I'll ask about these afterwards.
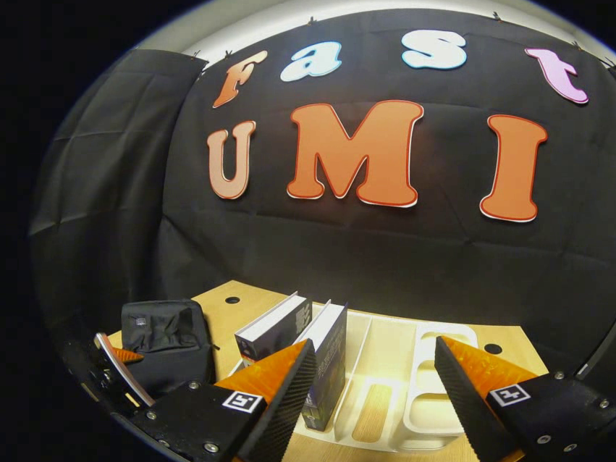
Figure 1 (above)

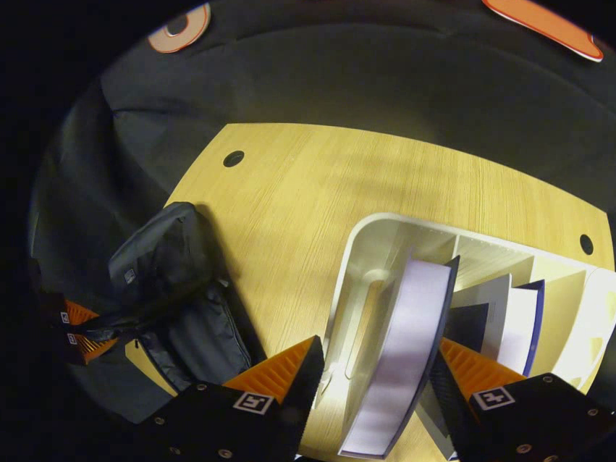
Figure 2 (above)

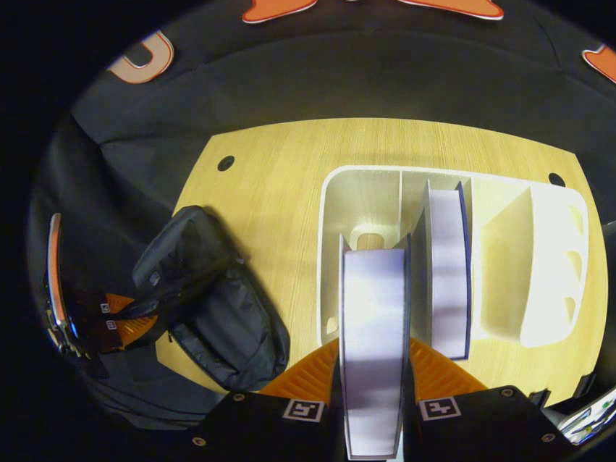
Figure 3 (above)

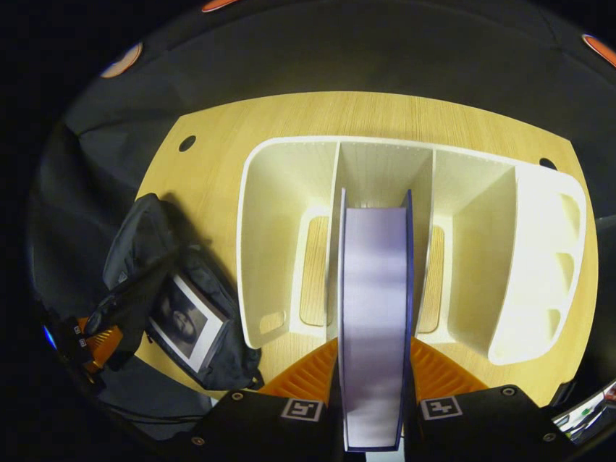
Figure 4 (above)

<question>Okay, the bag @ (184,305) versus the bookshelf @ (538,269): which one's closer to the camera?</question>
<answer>bookshelf</answer>
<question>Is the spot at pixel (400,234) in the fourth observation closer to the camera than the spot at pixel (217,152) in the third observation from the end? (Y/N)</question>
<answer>Y</answer>
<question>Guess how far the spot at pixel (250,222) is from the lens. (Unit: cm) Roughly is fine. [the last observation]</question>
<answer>23</answer>
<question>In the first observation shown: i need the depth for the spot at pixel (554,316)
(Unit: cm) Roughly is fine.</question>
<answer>33</answer>
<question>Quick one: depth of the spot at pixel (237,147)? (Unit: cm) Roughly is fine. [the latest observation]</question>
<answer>45</answer>
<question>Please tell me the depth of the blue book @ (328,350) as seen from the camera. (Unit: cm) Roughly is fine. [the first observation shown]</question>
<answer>25</answer>
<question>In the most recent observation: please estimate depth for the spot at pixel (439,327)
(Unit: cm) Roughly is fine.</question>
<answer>27</answer>
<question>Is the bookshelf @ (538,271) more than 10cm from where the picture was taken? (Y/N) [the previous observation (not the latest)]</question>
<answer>Y</answer>
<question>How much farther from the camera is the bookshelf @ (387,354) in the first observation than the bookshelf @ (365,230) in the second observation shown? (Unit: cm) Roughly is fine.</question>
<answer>17</answer>
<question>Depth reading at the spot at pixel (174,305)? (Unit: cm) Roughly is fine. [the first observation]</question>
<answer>56</answer>
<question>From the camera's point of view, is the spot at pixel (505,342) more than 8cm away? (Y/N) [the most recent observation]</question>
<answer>Y</answer>
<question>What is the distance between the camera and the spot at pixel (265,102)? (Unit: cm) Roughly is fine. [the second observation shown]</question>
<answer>45</answer>
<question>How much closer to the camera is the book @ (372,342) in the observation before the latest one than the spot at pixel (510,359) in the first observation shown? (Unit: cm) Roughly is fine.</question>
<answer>21</answer>
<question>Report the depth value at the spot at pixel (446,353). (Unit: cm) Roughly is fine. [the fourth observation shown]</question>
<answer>25</answer>
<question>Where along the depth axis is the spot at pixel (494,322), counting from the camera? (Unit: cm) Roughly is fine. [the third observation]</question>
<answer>24</answer>
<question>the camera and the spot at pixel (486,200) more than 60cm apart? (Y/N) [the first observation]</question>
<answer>N</answer>
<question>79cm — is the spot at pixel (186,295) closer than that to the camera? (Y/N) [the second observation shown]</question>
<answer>Y</answer>
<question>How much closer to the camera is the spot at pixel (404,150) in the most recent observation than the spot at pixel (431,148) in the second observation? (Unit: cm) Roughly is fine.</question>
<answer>24</answer>
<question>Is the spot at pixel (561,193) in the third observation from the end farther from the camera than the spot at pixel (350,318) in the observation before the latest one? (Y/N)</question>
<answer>Y</answer>
